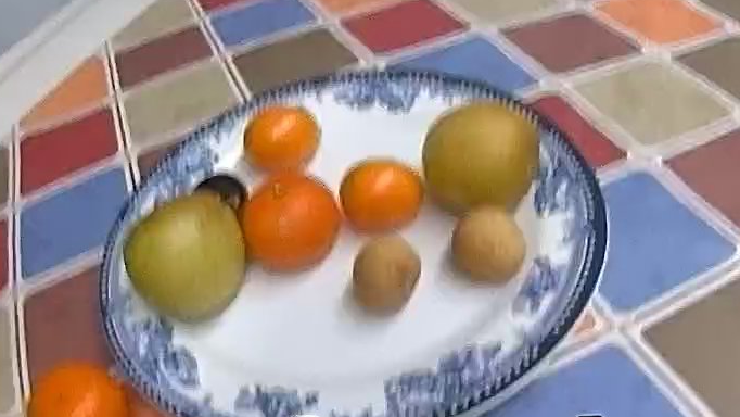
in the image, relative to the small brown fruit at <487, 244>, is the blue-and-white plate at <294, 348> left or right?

Left

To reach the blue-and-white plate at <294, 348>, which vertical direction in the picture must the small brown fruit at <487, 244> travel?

Down

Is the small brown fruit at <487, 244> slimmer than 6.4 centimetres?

Yes

